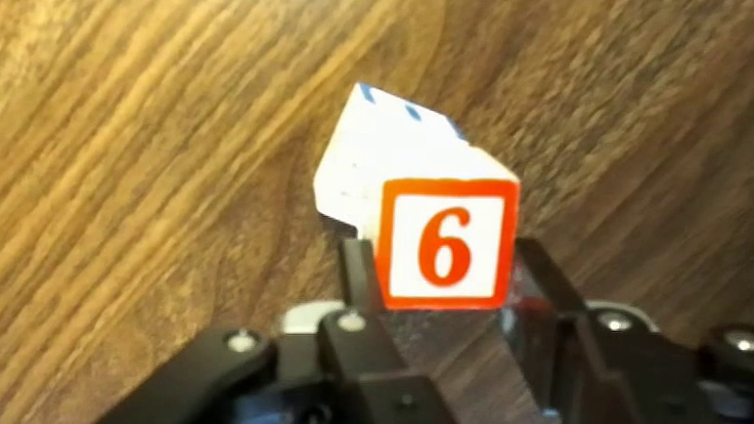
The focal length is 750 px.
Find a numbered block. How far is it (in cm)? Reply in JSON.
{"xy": [446, 230], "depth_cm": 16.0}
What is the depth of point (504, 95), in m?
0.211
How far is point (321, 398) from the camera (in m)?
0.119
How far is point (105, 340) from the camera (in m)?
0.240
